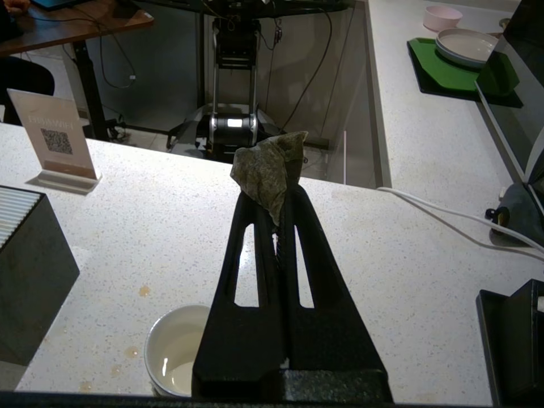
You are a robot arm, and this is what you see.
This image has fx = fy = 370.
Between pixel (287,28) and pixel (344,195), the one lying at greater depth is pixel (287,28).
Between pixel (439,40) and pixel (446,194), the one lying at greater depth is pixel (439,40).
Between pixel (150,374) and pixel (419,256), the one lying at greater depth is pixel (419,256).
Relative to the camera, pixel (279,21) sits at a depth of 55 in.
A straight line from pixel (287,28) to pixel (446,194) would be 41 in long.
